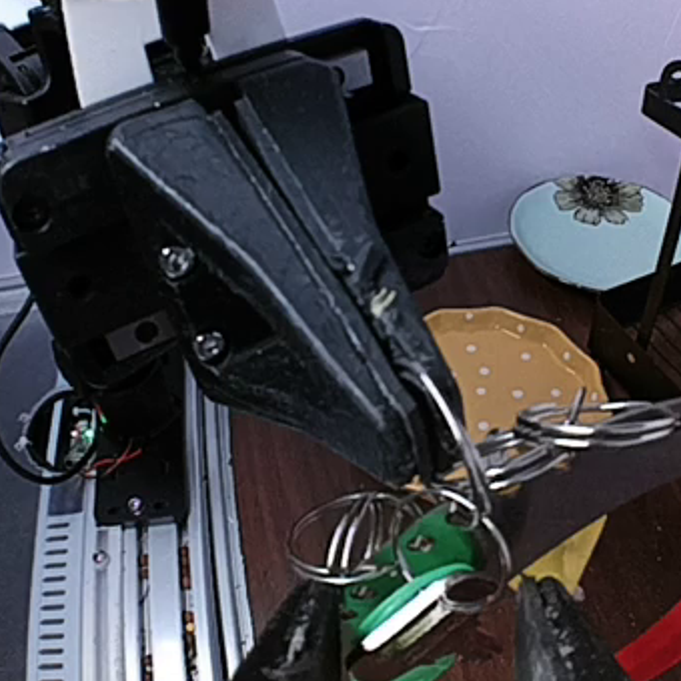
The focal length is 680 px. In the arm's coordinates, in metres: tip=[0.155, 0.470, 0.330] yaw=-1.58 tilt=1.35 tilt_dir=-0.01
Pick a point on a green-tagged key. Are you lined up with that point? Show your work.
Green-tagged key: pixel (411, 567)
Spot straight below the gripper: (426, 610)
Offset right in the image: about -0.002 m
Offset up in the image: about 0.002 m
Image right, in the arm's axes = (cos(yaw), sin(yaw)) = (cos(-1.58), sin(-1.58)) = (-0.009, -1.000)
Image up, in the arm's axes = (-sin(yaw), cos(yaw)) = (1.000, -0.009)
Move = offset right * image right + offset up * image up = -0.002 * (-0.009, -1.000) + 0.002 * (1.000, -0.009) = (0.002, 0.002) m
Goal = tip + move = (0.155, 0.470) + (0.002, 0.002) = (0.157, 0.472) m
Distance to move = sqrt(0.002^2 + 0.002^2) = 0.003 m
Lined up (within 0.02 m)? 0.003 < 0.02, so yes
